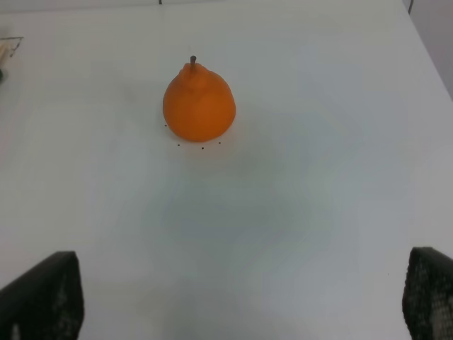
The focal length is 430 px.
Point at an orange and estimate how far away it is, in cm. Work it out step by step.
Pixel: (199, 104)
Edge pixels: (175, 135), (221, 77)
Size in pixels = sqrt((221 - 175)^2 + (135 - 77)^2) = 74 px
Real size: about 8.3 cm
Depth = focal length * real size / size in pixels = 430 * 8.3 / 74 = 48.2 cm
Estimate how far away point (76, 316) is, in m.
0.12
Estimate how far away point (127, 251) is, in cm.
40.9
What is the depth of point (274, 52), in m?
0.61
